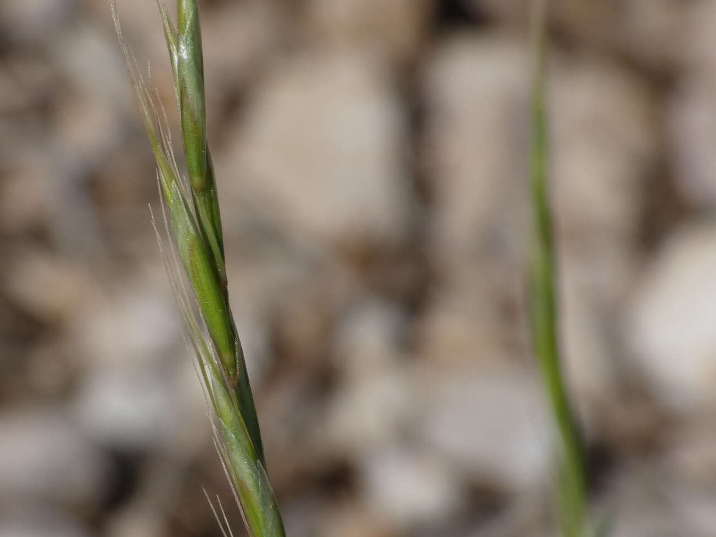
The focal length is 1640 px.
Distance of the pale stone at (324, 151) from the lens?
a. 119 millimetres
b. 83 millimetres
a
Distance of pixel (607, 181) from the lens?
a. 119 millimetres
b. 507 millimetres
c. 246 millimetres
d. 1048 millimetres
a
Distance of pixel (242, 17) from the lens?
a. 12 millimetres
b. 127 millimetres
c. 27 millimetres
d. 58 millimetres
b
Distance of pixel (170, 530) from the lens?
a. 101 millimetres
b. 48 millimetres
a
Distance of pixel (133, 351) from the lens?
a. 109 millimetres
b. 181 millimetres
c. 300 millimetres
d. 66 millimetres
a
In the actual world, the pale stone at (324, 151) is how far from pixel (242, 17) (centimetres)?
1.6 centimetres
